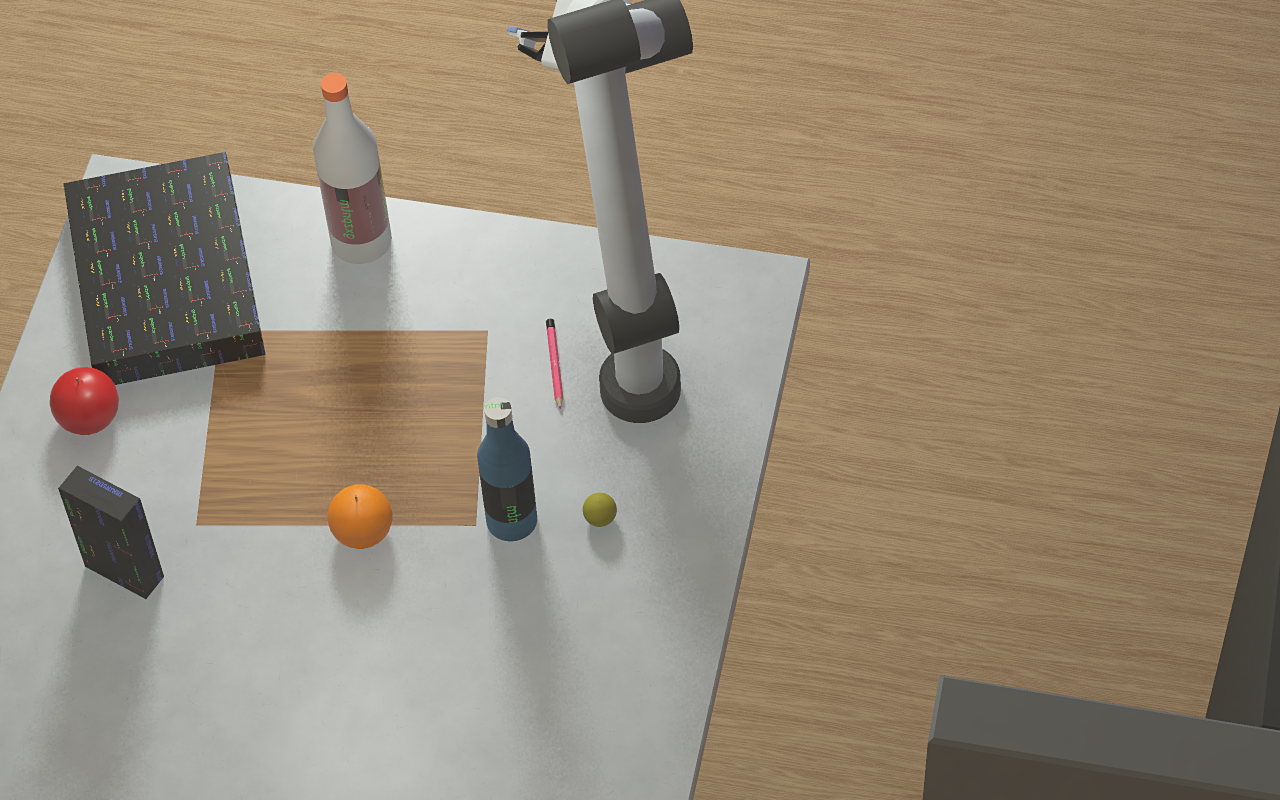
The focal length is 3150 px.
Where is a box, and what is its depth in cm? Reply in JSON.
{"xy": [163, 269], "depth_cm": 382.9}
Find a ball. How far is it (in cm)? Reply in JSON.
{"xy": [599, 509], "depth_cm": 363.0}
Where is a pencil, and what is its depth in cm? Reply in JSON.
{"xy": [554, 361], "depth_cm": 378.2}
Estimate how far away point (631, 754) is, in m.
3.491
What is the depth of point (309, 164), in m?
4.805
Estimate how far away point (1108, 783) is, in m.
2.636
